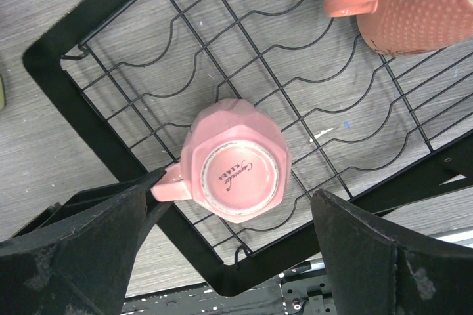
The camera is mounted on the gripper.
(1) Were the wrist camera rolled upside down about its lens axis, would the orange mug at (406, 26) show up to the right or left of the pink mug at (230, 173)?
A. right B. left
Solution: B.
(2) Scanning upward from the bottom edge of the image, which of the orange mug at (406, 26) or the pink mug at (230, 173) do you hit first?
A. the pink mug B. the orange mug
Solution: A.
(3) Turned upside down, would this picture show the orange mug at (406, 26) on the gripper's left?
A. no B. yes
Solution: B.
